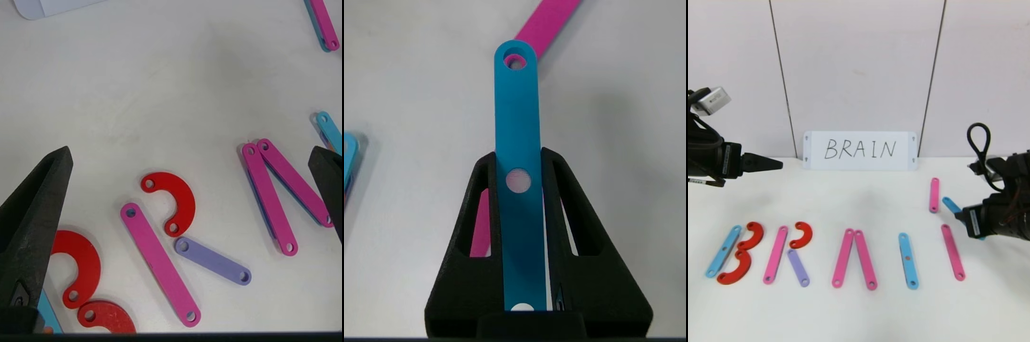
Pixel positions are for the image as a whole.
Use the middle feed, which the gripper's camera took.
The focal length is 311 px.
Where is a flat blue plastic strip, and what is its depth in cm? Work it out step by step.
Position in the image: (517, 143)
Edge pixels: (512, 40), (527, 303)
Size in pixels = sqrt((527 - 512)^2 + (303 - 40)^2) = 263 px
Real size: about 10.5 cm
Depth = focal length * real size / size in pixels = 311 * 10.5 / 263 = 12.4 cm
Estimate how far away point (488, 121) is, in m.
0.200
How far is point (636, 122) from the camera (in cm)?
19.4
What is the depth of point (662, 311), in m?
0.179
